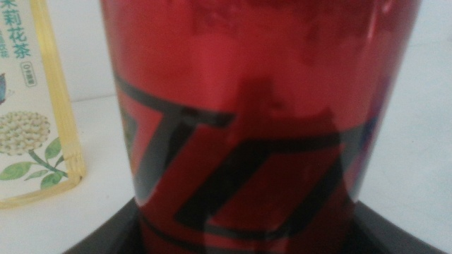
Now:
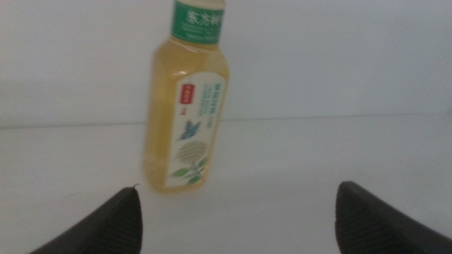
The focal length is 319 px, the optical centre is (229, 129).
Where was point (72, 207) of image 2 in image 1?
out of view
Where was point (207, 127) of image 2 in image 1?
[28, 84]
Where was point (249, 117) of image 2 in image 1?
hidden
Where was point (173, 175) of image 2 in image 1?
[2, 179]
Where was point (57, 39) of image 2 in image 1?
out of view
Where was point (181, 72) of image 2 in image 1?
out of view
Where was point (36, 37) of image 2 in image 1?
out of view
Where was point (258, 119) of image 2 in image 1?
hidden
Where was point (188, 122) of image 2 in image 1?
out of view
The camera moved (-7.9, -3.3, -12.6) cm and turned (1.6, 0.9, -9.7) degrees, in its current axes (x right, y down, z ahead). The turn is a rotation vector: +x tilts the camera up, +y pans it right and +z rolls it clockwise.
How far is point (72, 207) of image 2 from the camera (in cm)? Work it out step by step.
In image 1: out of view, so can't triangulate
Depth by eye ≈ 28.1 cm
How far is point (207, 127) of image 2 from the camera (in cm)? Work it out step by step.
In image 1: (28, 84)
Lens distortion: small
With the camera's turn undone = (28, 84) rotated by (-1.6, -0.9, 9.7) degrees = (32, 59)
Disparity in x = 32 - 207 = -175 px
Pixels from centre = 32 - 229 = -197 px
Depth = (focal length * move right - pixels from centre * move ahead) / disparity = (319 * (-7.9) - (-197) * (-12.6)) / (-175) = (-2520.1 - 2482.2) / (-175) = -5002.3 / (-175) = 28.6 cm
